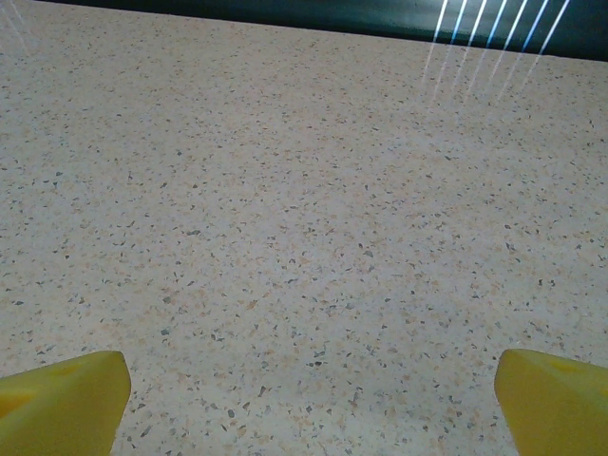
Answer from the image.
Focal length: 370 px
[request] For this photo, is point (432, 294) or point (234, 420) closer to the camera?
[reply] point (234, 420)
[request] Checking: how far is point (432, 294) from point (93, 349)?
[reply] 0.169 meters
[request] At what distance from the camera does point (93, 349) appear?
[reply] 0.172 meters
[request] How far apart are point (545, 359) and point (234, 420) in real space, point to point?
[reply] 0.122 meters
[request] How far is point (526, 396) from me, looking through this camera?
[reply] 0.082 meters
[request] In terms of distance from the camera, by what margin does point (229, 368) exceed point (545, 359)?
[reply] 0.087 meters
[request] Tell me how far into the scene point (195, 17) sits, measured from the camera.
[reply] 0.421 meters
